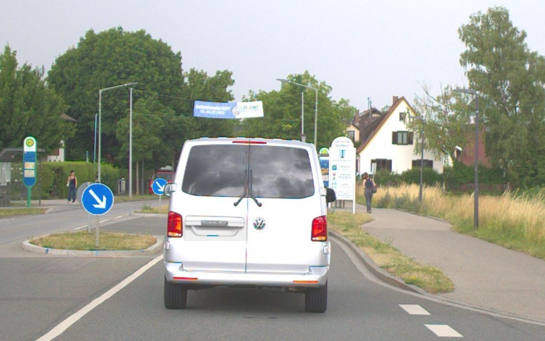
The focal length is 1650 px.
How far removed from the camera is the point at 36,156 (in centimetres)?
7685

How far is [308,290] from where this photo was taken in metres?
18.1

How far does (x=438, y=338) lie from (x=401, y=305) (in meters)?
4.38

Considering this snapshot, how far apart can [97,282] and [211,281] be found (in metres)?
5.24

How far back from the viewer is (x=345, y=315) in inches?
733

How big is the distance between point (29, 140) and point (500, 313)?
189 feet

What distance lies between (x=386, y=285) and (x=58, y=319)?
7.93 meters

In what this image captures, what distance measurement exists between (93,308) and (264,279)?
2.08m

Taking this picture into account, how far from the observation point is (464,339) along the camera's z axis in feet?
52.5

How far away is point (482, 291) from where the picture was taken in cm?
2296

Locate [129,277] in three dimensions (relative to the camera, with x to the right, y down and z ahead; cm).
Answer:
(-206, 154, 2386)

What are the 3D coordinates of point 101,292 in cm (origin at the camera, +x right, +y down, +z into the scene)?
(-216, 153, 2087)

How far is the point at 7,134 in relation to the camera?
75120mm

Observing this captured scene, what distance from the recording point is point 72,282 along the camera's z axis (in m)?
22.7

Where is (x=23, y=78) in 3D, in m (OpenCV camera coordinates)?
(-11.37, -4.19, 75.61)

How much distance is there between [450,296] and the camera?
22201 mm

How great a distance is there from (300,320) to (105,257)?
475 inches

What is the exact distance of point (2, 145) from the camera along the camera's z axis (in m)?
75.9
